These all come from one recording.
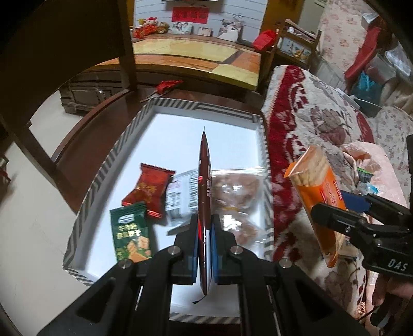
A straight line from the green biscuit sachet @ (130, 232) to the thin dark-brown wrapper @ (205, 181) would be 0.106 meters long.
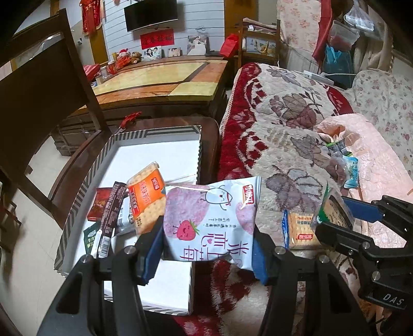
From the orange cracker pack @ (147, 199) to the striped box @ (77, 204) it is 0.164 meters.
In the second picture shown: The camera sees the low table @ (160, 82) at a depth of 0.643 meters.
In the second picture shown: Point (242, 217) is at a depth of 0.092 meters.
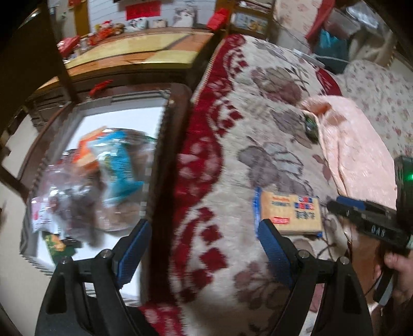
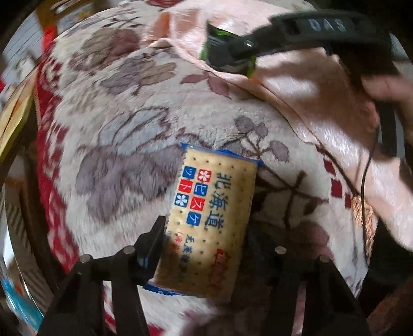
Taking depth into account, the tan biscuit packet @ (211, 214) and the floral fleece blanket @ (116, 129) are 0.144 meters apart.
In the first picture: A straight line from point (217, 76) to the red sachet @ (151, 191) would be 0.470 meters long.
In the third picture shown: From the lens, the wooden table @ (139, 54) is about 0.460 meters away.
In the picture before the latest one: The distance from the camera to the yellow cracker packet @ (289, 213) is 0.190 meters.
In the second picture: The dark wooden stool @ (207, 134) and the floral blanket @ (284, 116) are 0.281 meters apart.
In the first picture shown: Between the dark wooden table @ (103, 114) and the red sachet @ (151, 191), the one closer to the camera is the red sachet.
